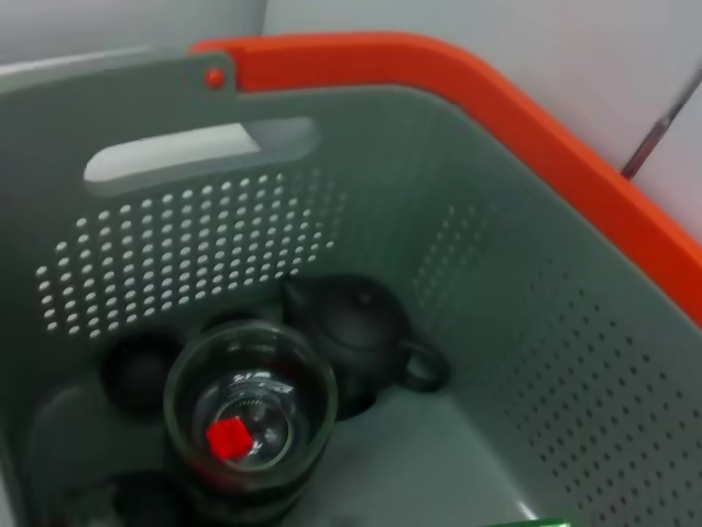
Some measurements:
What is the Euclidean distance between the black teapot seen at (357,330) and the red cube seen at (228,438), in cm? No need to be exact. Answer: Somewhere around 9 cm.
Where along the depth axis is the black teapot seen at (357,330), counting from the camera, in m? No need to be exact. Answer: It's about 0.38 m away.
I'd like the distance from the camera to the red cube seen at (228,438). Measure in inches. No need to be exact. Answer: It's about 13 in away.
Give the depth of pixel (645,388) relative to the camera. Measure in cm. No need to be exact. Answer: Looks like 30 cm.
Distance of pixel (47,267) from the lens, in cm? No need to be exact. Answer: It's about 31 cm away.
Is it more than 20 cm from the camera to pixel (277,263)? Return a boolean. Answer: True
